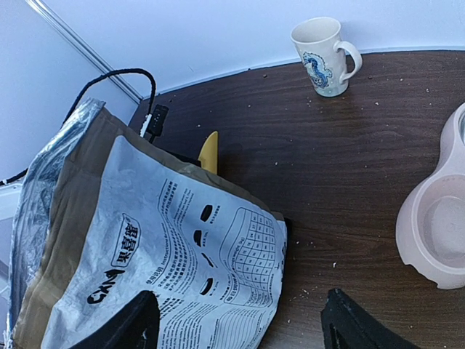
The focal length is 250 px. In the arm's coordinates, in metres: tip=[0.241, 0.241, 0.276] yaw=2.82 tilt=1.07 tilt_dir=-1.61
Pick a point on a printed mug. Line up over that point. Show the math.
Printed mug: at (320, 46)
Spot straight below the gripper: (330, 307)
Offset right in the image ≈ 0.090 m, ignoring height (the point only appears left of the landing spot because of the viewpoint)
Offset up in the image ≈ 0.358 m
Image right, in the arm's axes = (cos(yaw), sin(yaw)) = (cos(2.82), sin(2.82)) = (-0.949, 0.316)
Image up, in the arm's axes = (-sin(yaw), cos(yaw)) = (-0.316, -0.949)
Move = offset right × image right + offset up × image up = 0.090 × (-0.949, 0.316) + 0.358 × (-0.316, -0.949) = (-0.199, -0.311) m
New position = tip + move = (0.241, 0.241) + (-0.199, -0.311) = (0.042, -0.070) m
Length of the move = √((-0.199)² + (-0.311)²) = 0.369 m
Lined up before moving (within 0.02 m)? 0.369 ≥ 0.02, so no
